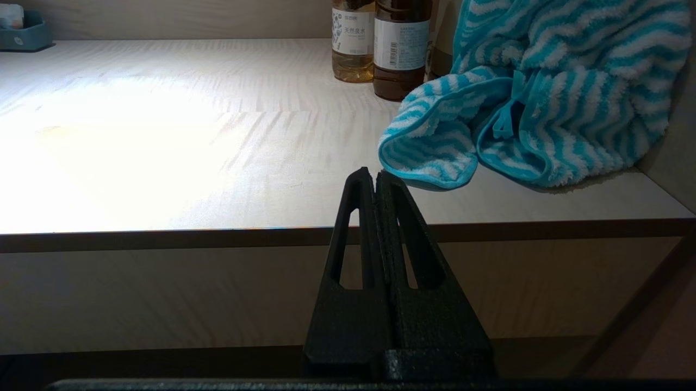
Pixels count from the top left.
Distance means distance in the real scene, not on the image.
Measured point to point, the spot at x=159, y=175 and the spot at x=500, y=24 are 34.1 centimeters apart.
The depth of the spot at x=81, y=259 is 27.1 centimeters.
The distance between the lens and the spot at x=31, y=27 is 59.6 centimeters.
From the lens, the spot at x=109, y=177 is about 31.1 centimeters away.
